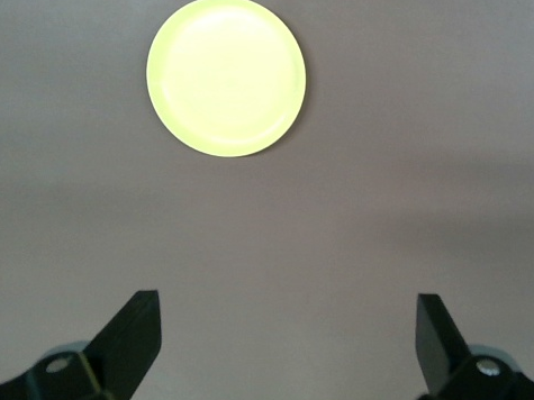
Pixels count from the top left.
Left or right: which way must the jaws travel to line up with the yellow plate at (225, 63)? Left
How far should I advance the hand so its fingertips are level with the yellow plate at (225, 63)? 37 centimeters
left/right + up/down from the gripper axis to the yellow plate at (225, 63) Left by 10 centimeters and up by 11 centimeters
